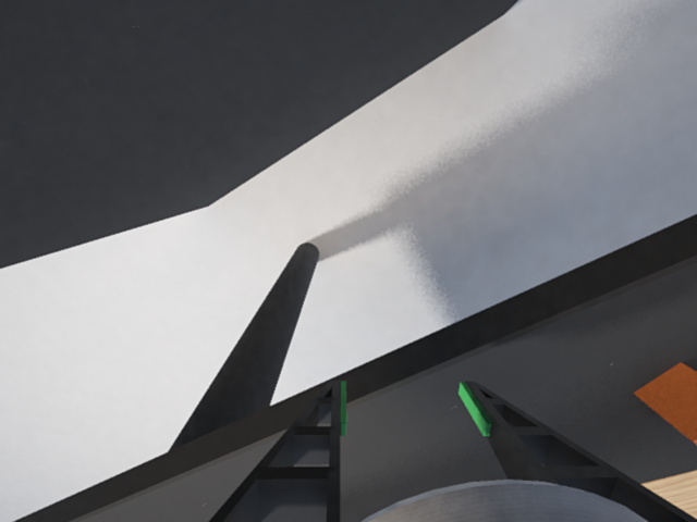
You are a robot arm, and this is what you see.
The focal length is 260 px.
In terms of distance to the camera, which is greater: the surface at (408, 470) or the surface at (267, 213)?
Options: the surface at (267, 213) | the surface at (408, 470)
=> the surface at (267, 213)
The surface at (50, 39) or the surface at (207, 150), which one's closer?
Options: the surface at (207, 150) | the surface at (50, 39)
=> the surface at (50, 39)
Quick one: the surface at (139, 101) or the surface at (472, 320), which is farther out from the camera?
Options: the surface at (139, 101) | the surface at (472, 320)
=> the surface at (139, 101)
Estimate depth: the surface at (371, 58).
Options: 43 cm | 92 cm | 197 cm | 20 cm
=> 43 cm
Could you work out the distance between the surface at (267, 213) and the surface at (408, 470)?
Options: 179 cm | 87 cm
=> 87 cm
